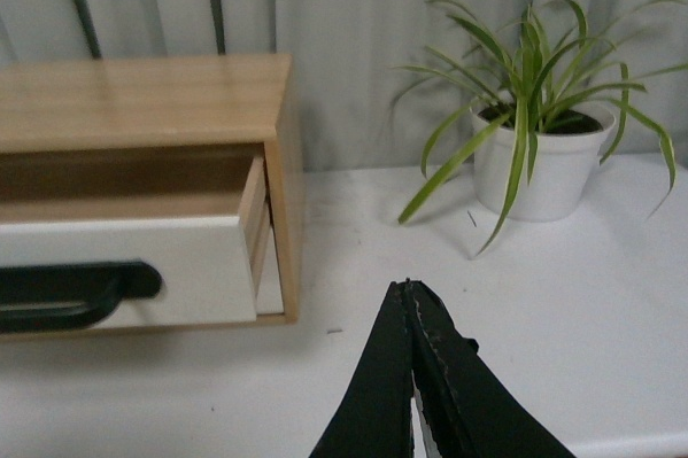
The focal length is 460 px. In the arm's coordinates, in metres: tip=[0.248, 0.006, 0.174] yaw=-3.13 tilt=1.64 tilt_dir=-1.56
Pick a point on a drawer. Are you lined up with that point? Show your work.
Drawer: pixel (193, 263)
Going straight down, the gripper lands: below the picture
Error right in the picture ≈ -0.101 m
Error up in the picture ≈ 0.143 m
Picture right, in the arm's axes = (cos(yaw), sin(yaw)) = (cos(-3.13), sin(-3.13)) = (-1.000, -0.012)
Picture up, in the arm's axes = (-sin(yaw), cos(yaw)) = (0.012, -1.000)
Move = error right × picture right + error up × picture up = -0.101 × (-1.000, -0.012) + 0.143 × (0.012, -1.000) = (0.103, -0.142) m
Goal = tip + move = (0.248, 0.006) + (0.103, -0.142) = (0.351, -0.136) m
Length of the move = √(0.103² + (-0.142)²) = 0.175 m
Lined up (within 0.02 m)? 0.175 ≥ 0.02, so no
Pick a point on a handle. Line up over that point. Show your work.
Handle: pixel (61, 295)
Going straight down, the gripper lands: below the picture
Error right in the picture ≈ -0.174 m
Error up in the picture ≈ 0.124 m
Picture right, in the arm's axes = (cos(yaw), sin(yaw)) = (cos(-3.13), sin(-3.13)) = (-1.000, -0.012)
Picture up, in the arm's axes = (-sin(yaw), cos(yaw)) = (0.012, -1.000)
Move = error right × picture right + error up × picture up = -0.174 × (-1.000, -0.012) + 0.124 × (0.012, -1.000) = (0.175, -0.122) m
Goal = tip + move = (0.248, 0.006) + (0.175, -0.122) = (0.423, -0.116) m
Length of the move = √(0.175² + (-0.122)²) = 0.213 m
Lined up already (within 0.02 m)? 0.213 ≥ 0.02, so no
